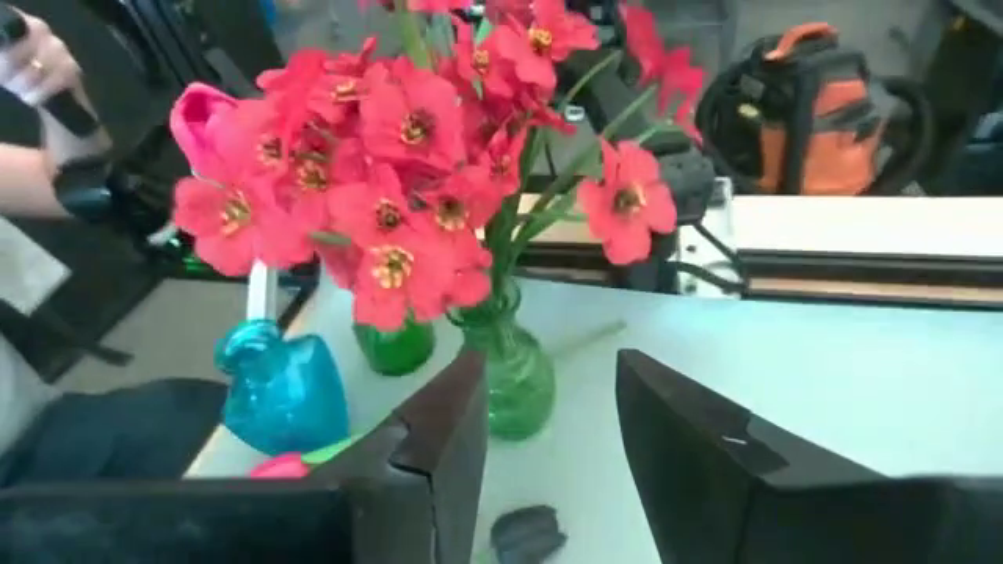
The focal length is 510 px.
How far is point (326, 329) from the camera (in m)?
0.512
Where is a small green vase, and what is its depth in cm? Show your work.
Pixel: (395, 350)
Edges: (362, 352), (434, 343)
Size in the image = sqrt((434 - 362)**2 + (352 - 343)**2) = 73 px
Actual size ~ 6.3 cm
Distance = focal length * actual size / size in the image = 510 * 6.3 / 73 = 44.0 cm
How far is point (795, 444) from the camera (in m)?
0.067
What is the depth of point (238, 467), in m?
0.412
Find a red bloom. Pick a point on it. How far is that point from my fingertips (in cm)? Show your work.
Where the fingertips would meet: at (553, 371), depth ~ 10.9 cm
Red bloom: at (412, 127), depth ~ 15.4 cm
Forward = object depth - fingertip depth = 15.4 - 10.9 = 4.5 cm
Right of the fingertips ~ -3.8 cm
Down from the fingertips ~ -6.6 cm
Total distance = sqrt(forward**2 + right**2 + down**2) = sqrt(4.5**2 + (-3.8)**2 + (-6.6)**2) = 8.8 cm
